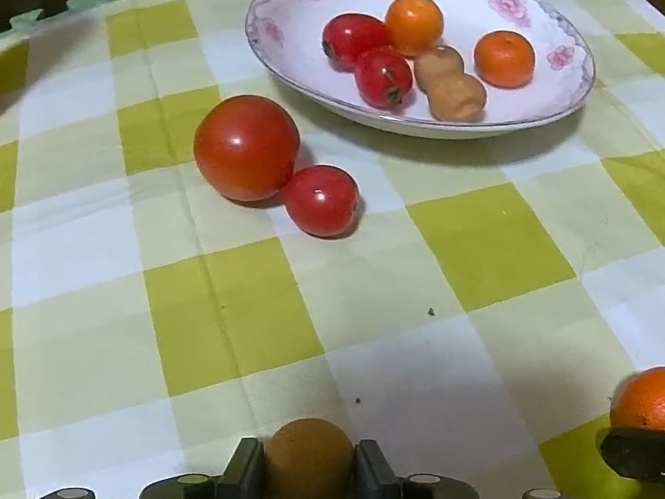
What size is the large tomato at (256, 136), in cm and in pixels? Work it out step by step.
Physical size: about 4.2 cm
Edge pixels: (213, 186), (282, 107)
Size in pixels = sqrt((282 - 213)^2 + (186 - 107)^2) = 105 px
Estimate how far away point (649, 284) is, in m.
0.210
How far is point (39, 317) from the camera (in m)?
0.197
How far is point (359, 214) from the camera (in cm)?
22.8
